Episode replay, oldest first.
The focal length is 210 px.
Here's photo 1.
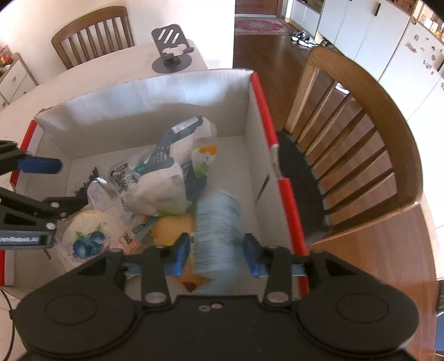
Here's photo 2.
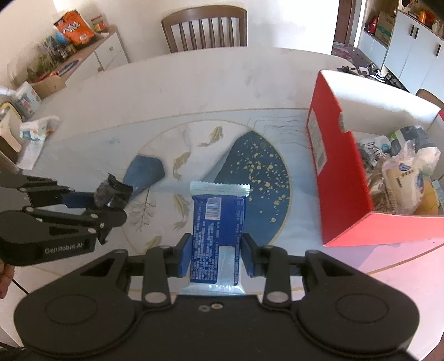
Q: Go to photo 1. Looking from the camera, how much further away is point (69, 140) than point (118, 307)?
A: Roughly 16.9 cm
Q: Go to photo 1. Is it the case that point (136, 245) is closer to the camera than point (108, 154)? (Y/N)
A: Y
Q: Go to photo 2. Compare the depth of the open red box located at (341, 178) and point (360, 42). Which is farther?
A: Point (360, 42)
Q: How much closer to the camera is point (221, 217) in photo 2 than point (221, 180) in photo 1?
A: 11.4 cm
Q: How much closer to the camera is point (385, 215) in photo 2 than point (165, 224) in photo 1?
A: 5.7 cm
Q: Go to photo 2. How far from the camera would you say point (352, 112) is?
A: Roughly 26.5 cm
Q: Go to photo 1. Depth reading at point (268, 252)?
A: Roughly 9.6 cm
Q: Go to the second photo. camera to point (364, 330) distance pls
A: Roughly 3.6 cm
